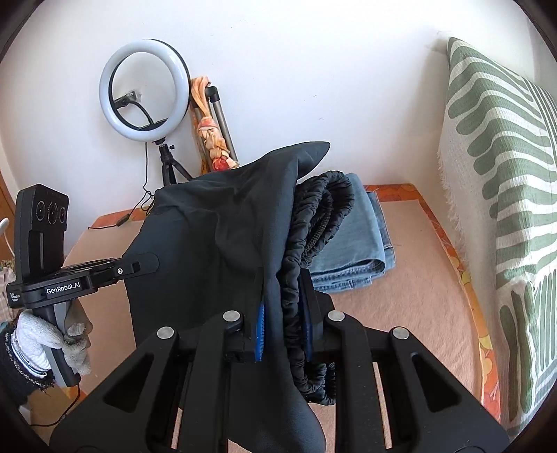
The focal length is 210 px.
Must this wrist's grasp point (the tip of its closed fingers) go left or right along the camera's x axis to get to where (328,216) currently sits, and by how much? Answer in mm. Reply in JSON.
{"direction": "right", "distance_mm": 31}

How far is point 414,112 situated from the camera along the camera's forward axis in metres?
0.388

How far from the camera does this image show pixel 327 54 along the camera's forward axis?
34.0 centimetres

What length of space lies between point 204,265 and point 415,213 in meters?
0.450

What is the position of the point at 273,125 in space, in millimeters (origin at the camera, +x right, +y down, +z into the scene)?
(-15, -215, 456)

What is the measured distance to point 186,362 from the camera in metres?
0.062

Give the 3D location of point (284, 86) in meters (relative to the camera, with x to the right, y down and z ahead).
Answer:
(0.010, -0.286, 0.396)

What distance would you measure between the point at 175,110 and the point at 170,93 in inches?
3.81

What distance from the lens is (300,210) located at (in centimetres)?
11.3

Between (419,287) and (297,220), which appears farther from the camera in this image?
(419,287)

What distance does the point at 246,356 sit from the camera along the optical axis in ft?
0.204

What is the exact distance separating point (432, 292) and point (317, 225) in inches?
11.32

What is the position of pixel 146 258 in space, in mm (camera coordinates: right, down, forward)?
(-120, 35, 164)

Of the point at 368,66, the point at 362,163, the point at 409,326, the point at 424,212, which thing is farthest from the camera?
the point at 362,163

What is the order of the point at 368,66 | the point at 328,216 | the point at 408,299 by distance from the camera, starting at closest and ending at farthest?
the point at 328,216 → the point at 408,299 → the point at 368,66

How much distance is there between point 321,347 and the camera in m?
0.063

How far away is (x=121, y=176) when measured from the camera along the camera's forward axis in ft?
1.829

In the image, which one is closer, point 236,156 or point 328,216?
point 328,216

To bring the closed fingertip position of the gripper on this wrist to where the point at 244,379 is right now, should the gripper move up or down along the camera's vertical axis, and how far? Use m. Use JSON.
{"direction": "down", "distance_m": 0.056}

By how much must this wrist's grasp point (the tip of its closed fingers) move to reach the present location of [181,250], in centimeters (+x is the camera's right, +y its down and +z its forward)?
(-9.1, -0.9, 5.2)

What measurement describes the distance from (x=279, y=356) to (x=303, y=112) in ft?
1.508

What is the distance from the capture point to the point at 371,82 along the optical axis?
36.5cm

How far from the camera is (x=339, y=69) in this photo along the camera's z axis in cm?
36.0

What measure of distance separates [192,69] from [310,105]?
0.283 meters

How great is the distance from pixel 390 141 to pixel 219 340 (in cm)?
53.4

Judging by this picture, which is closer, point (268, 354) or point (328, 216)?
point (268, 354)

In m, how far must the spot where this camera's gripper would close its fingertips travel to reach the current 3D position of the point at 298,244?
0.035
